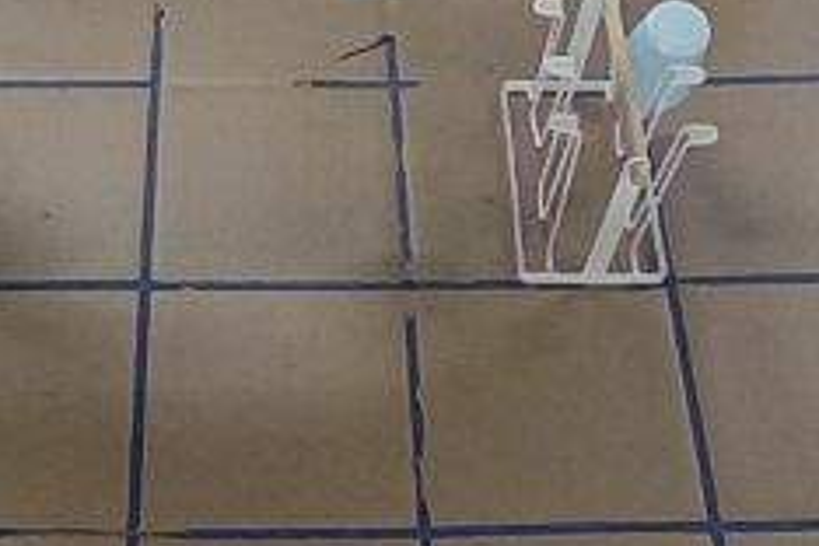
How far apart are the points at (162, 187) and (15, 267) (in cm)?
16.2
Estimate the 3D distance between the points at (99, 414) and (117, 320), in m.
0.093
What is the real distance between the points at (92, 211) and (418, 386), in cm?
35.1
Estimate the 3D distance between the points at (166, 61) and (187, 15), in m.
0.064
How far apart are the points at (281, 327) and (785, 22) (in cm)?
63.3
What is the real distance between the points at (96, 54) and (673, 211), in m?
0.591
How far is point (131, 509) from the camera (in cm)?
107.4
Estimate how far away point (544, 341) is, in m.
1.148
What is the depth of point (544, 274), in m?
1.181
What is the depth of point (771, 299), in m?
1.165
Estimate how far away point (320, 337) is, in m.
1.153
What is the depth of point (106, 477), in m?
1.086
